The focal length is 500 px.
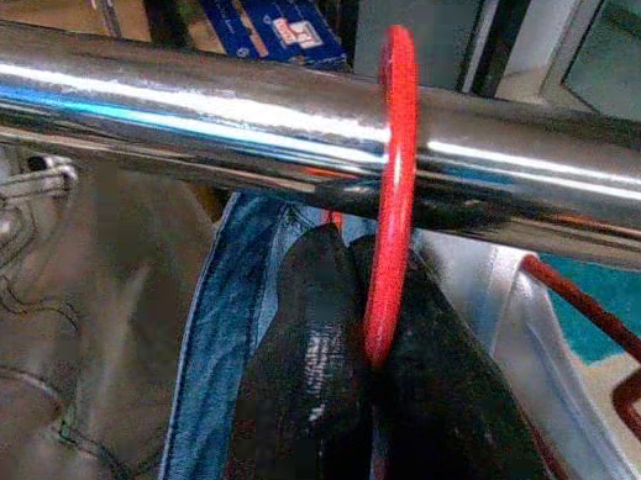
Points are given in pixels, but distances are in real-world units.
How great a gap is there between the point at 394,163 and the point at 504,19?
3.715 ft

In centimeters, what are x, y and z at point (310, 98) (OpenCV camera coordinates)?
(-0.2, -2.8, 9.6)

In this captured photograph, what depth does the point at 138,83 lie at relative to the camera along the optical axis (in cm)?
10.0

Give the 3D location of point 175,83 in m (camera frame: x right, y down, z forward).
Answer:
(-0.029, -0.032, 0.100)

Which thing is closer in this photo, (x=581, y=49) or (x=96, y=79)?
(x=96, y=79)

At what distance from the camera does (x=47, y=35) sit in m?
0.107

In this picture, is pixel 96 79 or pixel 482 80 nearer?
pixel 96 79

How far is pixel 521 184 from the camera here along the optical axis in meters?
0.093

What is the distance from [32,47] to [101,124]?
0.024 meters

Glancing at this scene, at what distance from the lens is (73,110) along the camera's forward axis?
3.99 inches

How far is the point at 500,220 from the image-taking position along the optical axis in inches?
3.81

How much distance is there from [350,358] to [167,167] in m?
0.065

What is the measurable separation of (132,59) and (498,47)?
113.4 cm

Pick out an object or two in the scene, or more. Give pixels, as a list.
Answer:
- red hanger (394,172)

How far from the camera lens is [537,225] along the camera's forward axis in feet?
0.321

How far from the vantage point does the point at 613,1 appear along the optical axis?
1.145 meters

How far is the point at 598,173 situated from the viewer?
3.69 inches

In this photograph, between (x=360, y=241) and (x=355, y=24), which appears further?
(x=355, y=24)
